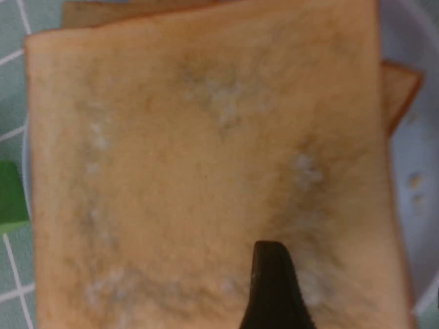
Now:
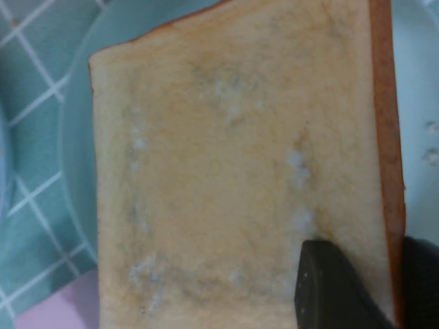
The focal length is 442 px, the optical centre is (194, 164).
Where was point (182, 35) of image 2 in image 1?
moved
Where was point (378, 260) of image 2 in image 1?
moved
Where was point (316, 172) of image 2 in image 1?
moved
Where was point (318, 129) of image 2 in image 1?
moved
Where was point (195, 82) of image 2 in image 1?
moved
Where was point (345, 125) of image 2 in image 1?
moved
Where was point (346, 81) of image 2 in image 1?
moved
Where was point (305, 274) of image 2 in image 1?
on the gripper
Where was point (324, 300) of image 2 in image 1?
on the gripper
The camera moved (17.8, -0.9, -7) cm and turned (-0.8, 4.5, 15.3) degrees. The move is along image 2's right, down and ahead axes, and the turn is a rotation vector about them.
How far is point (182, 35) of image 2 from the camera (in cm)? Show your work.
In image 1: it moved, so can't triangulate
Depth by eye ≈ 14.4 cm
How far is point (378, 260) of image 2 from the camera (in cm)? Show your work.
In image 1: it moved, so can't triangulate
Depth by eye ≈ 10.5 cm
